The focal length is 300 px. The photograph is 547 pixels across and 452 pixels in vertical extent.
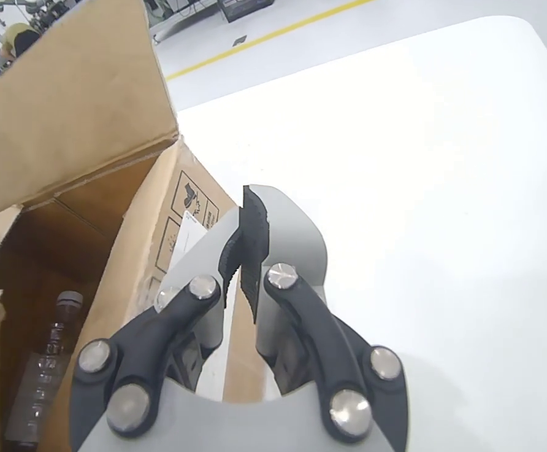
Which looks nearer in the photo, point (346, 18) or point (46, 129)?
point (46, 129)

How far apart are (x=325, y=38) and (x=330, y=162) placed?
1.73m

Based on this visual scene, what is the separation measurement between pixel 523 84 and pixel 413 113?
0.349 feet

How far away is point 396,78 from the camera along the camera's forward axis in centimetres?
37.3

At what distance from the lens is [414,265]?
0.25 meters

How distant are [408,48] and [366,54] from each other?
0.06 metres

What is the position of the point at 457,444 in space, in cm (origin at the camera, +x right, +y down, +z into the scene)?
(11.1, 13.2, 18.2)

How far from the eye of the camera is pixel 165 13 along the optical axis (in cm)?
291.7

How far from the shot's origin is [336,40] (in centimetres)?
164.5

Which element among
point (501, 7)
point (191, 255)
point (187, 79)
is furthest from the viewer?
point (187, 79)

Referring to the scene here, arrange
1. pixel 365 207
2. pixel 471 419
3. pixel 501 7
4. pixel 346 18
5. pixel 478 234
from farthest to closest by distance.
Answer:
pixel 346 18
pixel 501 7
pixel 365 207
pixel 478 234
pixel 471 419

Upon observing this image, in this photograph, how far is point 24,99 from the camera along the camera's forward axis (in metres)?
0.24

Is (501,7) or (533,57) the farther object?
(501,7)

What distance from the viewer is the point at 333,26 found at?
5.709 feet

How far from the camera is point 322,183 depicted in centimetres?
33.2

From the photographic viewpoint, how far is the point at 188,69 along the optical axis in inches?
91.96

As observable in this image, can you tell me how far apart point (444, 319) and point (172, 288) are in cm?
21.0

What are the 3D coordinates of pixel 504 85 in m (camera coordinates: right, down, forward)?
(0.242, -0.145, 0.302)

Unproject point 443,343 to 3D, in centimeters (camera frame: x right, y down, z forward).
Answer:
(11.8, 8.2, 21.3)

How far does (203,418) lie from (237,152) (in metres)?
0.40

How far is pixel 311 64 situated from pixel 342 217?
160.6 centimetres

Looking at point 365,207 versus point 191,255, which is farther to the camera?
point 365,207

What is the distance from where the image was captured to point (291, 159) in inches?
14.74
